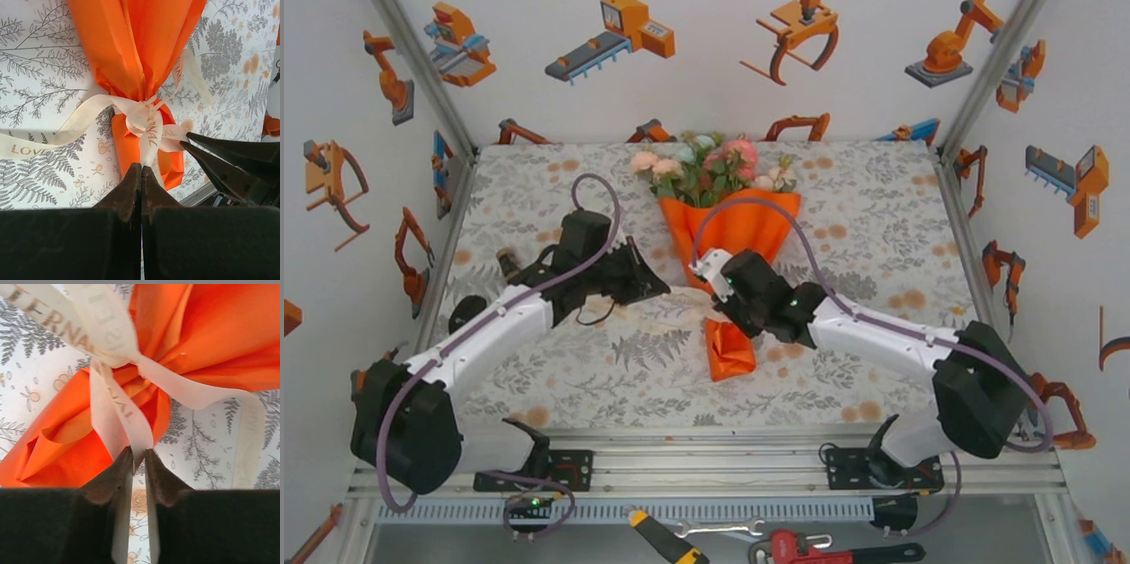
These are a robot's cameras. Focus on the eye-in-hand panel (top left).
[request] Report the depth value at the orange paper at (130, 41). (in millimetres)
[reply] 219
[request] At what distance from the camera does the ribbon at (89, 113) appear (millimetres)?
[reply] 268
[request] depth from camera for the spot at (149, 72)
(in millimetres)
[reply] 254
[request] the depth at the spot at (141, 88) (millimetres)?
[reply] 251
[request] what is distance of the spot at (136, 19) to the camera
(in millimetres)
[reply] 229
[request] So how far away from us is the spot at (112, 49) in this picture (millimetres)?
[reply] 210
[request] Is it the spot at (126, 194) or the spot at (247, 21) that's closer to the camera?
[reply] spot at (126, 194)
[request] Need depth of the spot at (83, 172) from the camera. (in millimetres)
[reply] 286
